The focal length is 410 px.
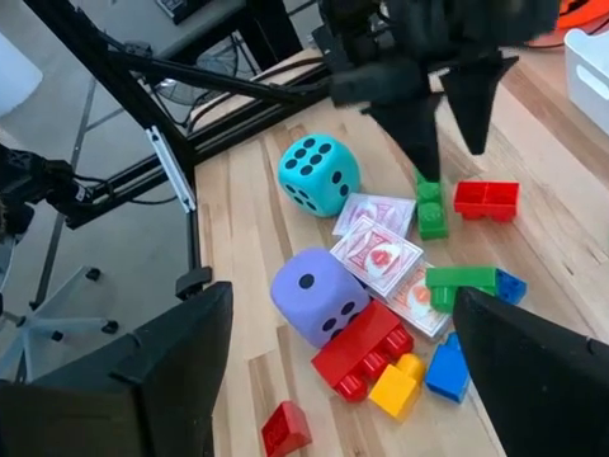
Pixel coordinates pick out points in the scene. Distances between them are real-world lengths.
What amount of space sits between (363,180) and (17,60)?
4340 mm

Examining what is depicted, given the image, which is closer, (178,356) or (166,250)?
(178,356)

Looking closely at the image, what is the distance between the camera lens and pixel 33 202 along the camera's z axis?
0.725 metres

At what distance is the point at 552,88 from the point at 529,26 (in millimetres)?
346

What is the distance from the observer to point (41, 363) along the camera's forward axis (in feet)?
5.695

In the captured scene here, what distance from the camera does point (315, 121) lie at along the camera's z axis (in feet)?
2.274

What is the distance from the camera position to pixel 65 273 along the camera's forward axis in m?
2.124

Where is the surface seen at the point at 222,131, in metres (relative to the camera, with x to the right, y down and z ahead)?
(-0.150, -0.178, 0.761)

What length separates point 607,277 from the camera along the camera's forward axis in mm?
384

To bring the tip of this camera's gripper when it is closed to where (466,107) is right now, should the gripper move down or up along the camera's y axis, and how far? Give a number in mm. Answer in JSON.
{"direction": "up", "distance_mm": 120}

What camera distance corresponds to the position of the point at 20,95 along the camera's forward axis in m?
3.791

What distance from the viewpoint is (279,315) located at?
509mm

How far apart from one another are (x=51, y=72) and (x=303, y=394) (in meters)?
4.722

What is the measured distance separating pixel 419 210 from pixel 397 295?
10.6 cm

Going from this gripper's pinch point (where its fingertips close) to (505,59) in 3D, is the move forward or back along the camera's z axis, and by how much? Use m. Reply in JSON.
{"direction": "forward", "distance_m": 0.209}

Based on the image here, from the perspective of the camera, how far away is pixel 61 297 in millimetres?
1922

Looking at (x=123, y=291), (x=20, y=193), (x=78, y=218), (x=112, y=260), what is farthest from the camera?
(x=112, y=260)

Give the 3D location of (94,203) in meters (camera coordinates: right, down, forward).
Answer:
(-0.401, -0.047, 0.788)

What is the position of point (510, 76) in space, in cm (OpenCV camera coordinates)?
(28.8, -21.2, 57.3)

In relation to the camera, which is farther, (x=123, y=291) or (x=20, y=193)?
(x=123, y=291)

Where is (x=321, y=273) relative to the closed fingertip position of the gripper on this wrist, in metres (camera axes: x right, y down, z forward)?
(0.006, 0.027, 0.312)

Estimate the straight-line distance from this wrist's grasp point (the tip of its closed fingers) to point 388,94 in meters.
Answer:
0.179

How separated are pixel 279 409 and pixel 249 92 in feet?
1.629

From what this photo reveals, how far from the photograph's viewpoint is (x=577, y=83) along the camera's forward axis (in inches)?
18.58

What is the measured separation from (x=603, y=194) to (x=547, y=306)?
0.142m

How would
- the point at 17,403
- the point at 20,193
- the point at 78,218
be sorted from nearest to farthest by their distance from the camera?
1. the point at 17,403
2. the point at 20,193
3. the point at 78,218
